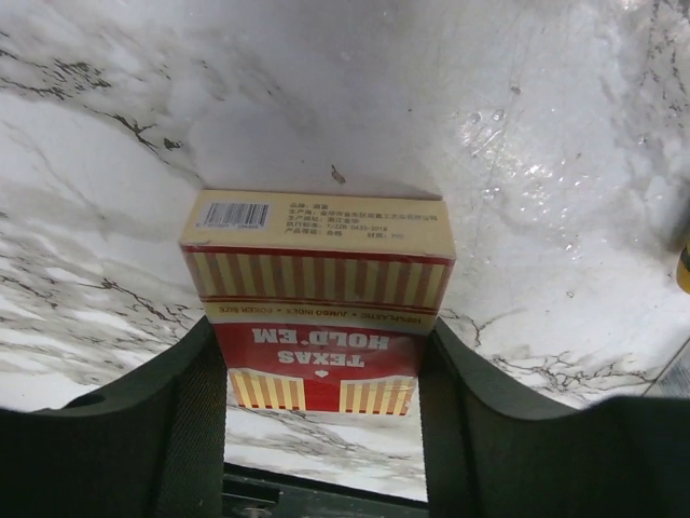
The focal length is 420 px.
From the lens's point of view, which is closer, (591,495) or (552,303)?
(591,495)

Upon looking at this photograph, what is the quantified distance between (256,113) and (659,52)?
0.084m

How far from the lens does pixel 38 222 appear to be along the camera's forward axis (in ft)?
0.398

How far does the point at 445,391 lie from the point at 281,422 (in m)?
0.169

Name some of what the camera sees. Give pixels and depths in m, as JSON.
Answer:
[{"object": "card box", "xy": [318, 291], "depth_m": 0.105}]

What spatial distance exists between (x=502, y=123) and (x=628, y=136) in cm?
3.0

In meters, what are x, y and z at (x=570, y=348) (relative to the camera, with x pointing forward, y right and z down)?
(0.166, 0.088, 0.033)

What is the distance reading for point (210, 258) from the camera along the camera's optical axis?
9.8cm

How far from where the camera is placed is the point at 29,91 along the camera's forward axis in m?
0.092

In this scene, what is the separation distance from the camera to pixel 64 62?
87 millimetres

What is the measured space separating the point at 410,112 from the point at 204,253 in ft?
0.185

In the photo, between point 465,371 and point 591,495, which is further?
point 465,371

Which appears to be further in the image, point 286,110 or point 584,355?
point 584,355

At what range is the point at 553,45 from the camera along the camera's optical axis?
0.272 feet

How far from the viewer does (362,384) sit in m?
0.142

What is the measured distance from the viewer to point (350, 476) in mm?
300

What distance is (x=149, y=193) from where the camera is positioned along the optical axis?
0.113m

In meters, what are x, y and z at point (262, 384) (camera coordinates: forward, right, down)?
(0.110, -0.022, 0.031)
